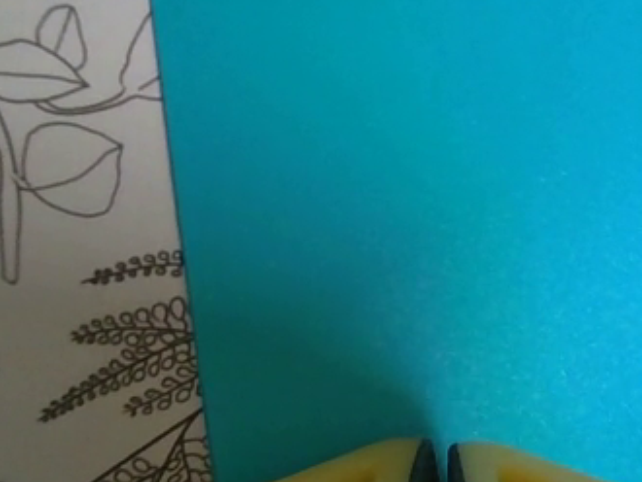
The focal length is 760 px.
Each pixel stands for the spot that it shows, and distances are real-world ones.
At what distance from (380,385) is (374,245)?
0.017 metres

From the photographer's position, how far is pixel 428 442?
0.091 meters

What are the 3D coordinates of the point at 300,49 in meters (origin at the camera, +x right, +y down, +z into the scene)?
(-0.002, -0.021, 0.082)

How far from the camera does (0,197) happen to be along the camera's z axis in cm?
7.4

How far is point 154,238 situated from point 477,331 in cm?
4.1

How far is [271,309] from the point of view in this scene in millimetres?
85

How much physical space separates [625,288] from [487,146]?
0.031 meters

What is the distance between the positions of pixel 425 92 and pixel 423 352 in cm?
3.1

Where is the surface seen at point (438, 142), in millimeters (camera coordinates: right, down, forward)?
(14, -12, 89)

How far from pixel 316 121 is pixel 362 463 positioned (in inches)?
1.48

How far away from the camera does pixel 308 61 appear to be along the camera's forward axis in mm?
82

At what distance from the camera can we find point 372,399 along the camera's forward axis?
9.1 cm

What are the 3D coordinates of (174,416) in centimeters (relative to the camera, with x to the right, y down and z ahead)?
(-1.5, 1.8, 8.3)

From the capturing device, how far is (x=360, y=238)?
8.7 centimetres

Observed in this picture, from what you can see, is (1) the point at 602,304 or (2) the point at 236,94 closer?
(2) the point at 236,94

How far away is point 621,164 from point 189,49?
0.059m

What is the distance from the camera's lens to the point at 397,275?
3.53 inches

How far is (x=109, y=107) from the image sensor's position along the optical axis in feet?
0.251

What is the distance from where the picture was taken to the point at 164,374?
0.269 ft
